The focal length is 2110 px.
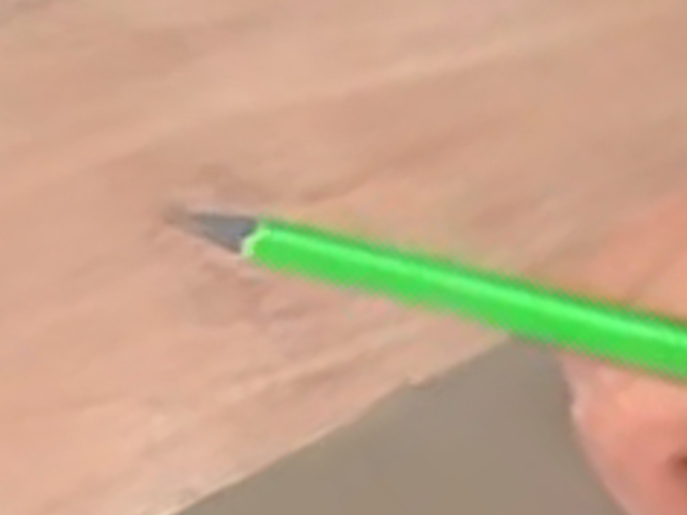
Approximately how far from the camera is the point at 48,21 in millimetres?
442

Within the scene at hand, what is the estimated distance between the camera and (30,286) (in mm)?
376

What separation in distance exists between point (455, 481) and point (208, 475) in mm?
39

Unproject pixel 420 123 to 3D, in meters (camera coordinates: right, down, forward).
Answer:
(0.015, -0.026, 0.403)

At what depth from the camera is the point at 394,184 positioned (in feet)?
1.276

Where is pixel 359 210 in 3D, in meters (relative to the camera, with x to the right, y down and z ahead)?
(0.003, -0.008, 0.385)

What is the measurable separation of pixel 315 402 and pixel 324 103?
3.42 inches

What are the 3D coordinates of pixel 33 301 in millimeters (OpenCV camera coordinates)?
(-54, 8, 373)

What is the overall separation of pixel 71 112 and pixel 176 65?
0.025 m

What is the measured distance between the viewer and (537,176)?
1.268ft

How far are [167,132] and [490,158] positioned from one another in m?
0.063

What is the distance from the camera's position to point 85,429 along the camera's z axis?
34.2 cm

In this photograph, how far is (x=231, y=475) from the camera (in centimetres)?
33.2

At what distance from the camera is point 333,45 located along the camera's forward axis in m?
0.430

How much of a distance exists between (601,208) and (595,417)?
0.284ft

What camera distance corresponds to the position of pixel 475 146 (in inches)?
15.59

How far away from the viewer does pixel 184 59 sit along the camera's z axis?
429mm
